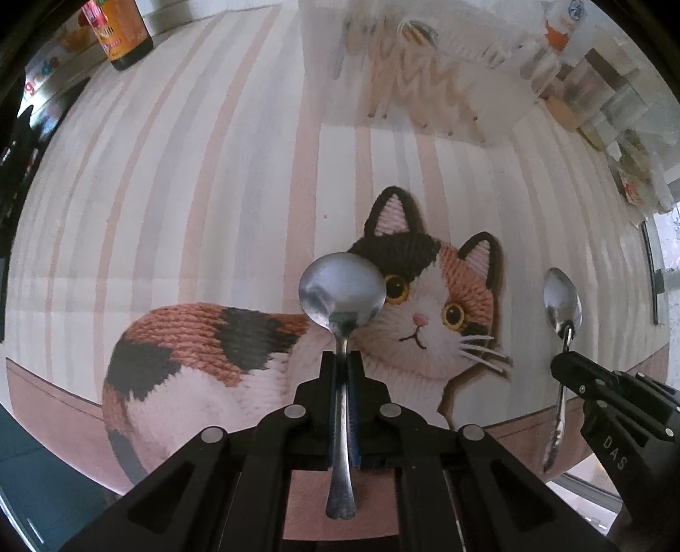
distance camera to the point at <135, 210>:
13.9 cm
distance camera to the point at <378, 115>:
15.5 cm
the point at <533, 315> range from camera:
14.6 cm
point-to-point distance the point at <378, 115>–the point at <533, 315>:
17.0 cm
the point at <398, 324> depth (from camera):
13.7 cm
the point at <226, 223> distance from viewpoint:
14.2 cm
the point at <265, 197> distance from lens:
14.6 cm
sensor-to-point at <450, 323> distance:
14.0 cm
